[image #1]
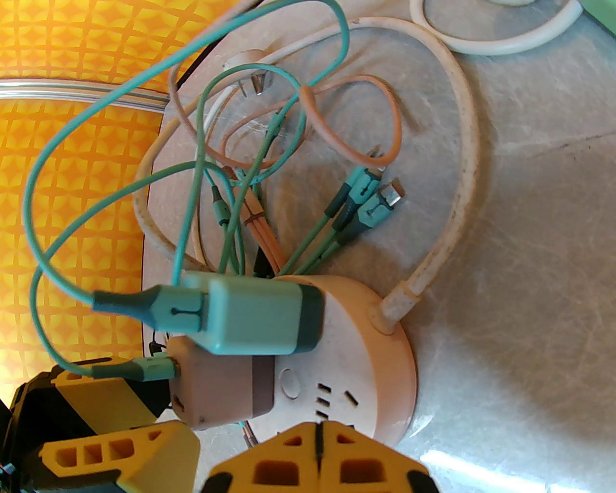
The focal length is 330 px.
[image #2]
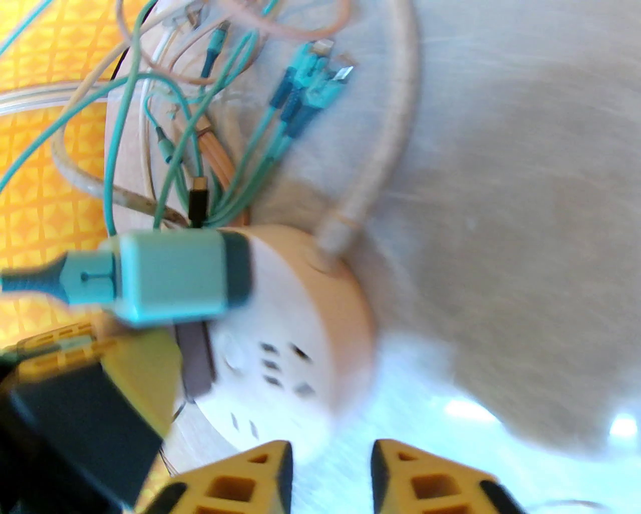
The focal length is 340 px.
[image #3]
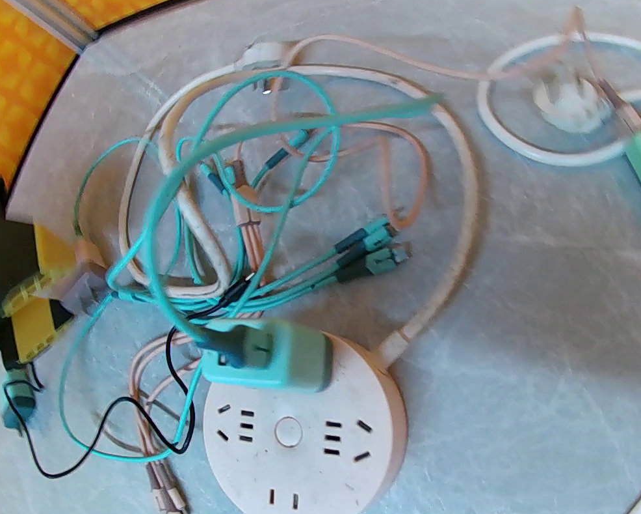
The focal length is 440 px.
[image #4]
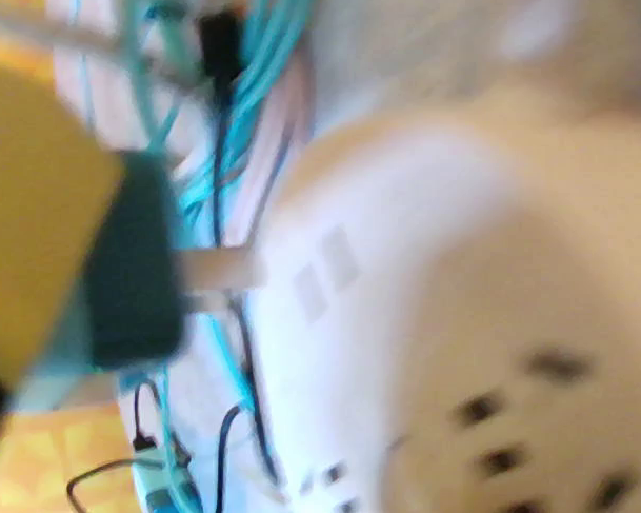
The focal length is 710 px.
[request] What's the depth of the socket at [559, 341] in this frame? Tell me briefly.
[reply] Looks like 62 mm.
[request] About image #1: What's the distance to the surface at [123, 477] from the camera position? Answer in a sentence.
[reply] I'd estimate 64 mm.
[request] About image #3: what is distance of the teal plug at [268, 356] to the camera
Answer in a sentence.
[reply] I'd say 158 mm.
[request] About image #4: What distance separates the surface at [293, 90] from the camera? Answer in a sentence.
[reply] The camera is 158 mm from the surface at [293, 90].
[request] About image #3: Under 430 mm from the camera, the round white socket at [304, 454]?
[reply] yes
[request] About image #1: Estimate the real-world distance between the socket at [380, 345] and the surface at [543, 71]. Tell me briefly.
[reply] Straight line: 127 mm.
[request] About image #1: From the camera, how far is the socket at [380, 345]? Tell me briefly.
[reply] 114 mm.
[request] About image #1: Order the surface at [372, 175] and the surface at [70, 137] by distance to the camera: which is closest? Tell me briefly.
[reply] The surface at [372, 175], it seems.
